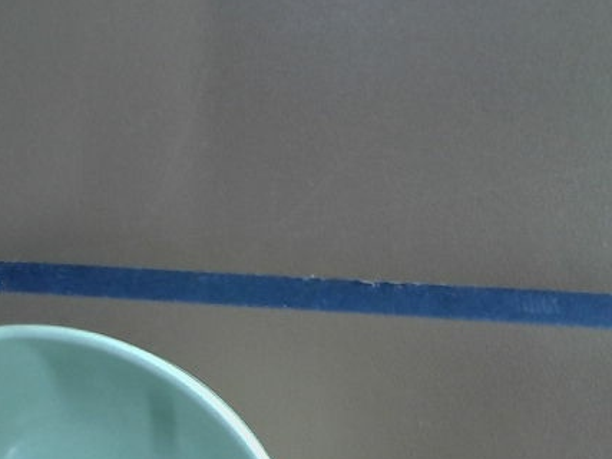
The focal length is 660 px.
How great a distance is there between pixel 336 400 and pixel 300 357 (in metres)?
0.017

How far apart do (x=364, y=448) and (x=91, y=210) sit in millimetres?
111

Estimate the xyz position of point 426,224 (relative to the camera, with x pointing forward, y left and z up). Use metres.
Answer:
(0.201, -0.036, 0.002)

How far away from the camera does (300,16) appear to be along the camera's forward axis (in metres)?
0.206

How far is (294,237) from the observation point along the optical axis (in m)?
0.203

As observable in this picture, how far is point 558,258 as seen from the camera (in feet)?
0.652

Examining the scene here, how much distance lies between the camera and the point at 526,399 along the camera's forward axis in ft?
0.648

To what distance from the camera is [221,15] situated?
207 mm

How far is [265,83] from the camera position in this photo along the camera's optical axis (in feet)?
0.674

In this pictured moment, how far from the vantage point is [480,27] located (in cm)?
20.3

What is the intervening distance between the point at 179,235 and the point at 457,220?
8.5cm

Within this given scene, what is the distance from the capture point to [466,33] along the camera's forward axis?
8.00 inches

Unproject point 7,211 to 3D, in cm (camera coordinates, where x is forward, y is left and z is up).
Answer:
(20.8, 9.5, 0.6)

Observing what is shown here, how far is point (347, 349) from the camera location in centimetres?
20.1

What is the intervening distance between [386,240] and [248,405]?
0.214 ft

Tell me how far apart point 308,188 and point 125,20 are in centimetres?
8.0

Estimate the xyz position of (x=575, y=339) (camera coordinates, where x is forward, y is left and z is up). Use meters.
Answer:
(0.198, -0.078, -0.032)

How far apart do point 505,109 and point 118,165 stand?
4.72 inches
